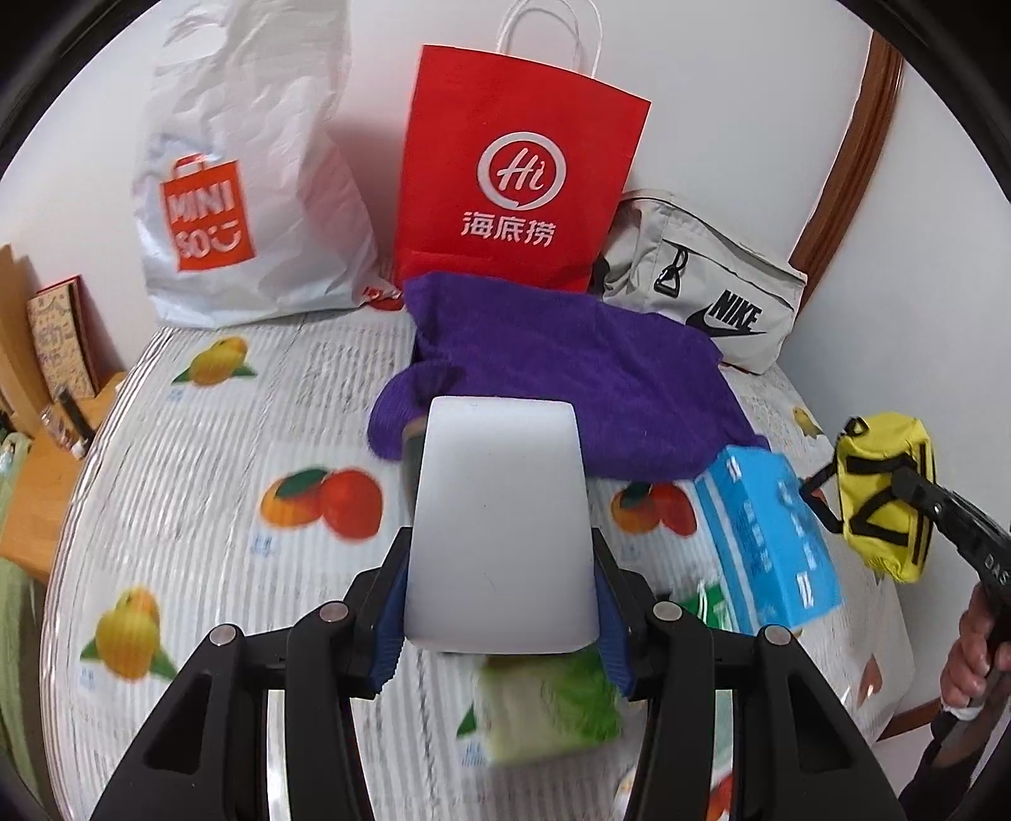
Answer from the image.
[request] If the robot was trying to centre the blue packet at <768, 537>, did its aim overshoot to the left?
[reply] yes
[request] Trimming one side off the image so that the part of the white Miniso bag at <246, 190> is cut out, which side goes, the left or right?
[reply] left
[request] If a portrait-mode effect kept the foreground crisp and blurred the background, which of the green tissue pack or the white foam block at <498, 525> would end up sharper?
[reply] the white foam block
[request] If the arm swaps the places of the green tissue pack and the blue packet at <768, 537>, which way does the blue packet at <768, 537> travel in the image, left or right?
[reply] left
